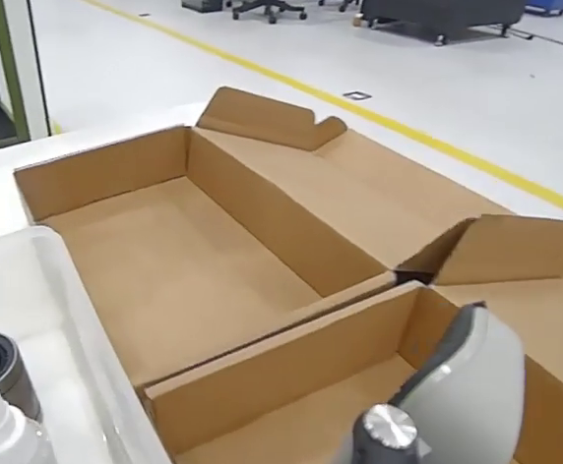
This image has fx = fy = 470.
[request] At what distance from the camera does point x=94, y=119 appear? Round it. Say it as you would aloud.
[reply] two hundred twenty-eight centimetres
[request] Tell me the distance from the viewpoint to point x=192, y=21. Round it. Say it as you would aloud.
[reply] four hundred thirteen centimetres
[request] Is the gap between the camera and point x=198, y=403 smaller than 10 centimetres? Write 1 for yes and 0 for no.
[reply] 0
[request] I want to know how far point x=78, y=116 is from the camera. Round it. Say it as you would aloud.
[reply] two hundred thirty centimetres
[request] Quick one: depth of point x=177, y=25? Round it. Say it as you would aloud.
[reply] four hundred one centimetres
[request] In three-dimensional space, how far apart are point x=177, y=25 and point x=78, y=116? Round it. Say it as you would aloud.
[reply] two hundred six centimetres
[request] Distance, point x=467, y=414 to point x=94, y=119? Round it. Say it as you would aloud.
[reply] two hundred forty-seven centimetres
